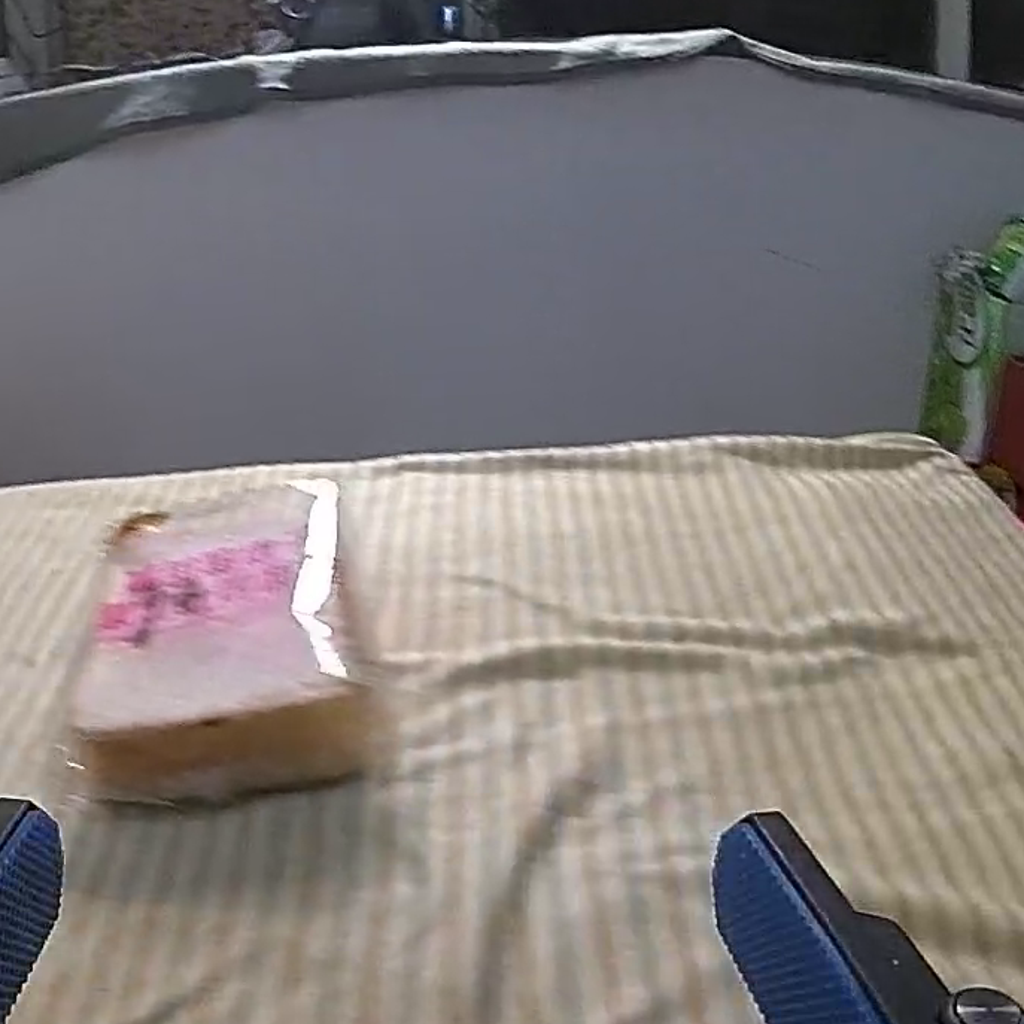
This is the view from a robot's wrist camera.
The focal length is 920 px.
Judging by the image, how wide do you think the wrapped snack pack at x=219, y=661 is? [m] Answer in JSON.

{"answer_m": 0.077}

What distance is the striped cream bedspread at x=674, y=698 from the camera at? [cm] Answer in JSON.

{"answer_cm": 25.7}

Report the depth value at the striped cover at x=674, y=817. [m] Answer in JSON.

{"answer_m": 0.218}

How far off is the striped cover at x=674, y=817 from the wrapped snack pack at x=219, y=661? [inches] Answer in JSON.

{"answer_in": 4.9}

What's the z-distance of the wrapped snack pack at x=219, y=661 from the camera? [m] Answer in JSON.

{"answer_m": 0.236}

